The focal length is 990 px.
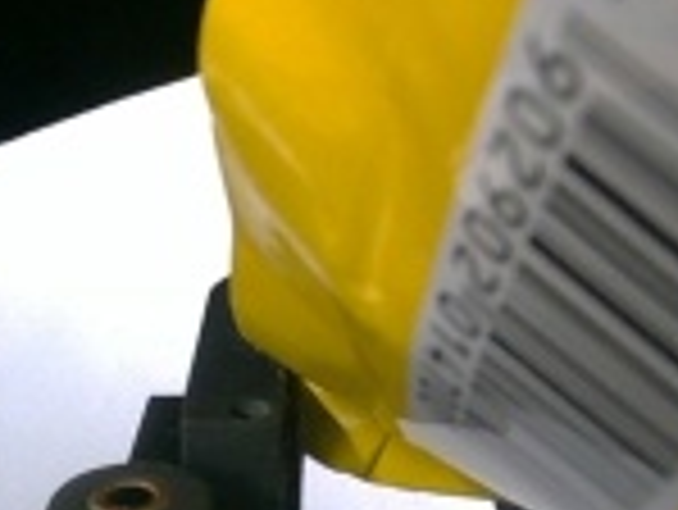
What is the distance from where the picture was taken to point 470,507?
0.780ft

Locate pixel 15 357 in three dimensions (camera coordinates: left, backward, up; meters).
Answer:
(0.097, -0.293, -0.031)

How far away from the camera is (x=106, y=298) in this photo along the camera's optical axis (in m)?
0.307

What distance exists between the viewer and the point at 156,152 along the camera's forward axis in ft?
1.174

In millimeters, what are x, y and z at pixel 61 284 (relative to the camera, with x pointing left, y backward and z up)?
(88, -313, -10)

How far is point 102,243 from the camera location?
0.325m

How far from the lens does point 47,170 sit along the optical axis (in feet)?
1.175

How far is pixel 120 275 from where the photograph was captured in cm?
31.3

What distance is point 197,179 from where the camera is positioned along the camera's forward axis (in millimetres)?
343

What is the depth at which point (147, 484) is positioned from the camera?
76 millimetres

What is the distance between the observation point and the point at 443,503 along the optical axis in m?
0.239
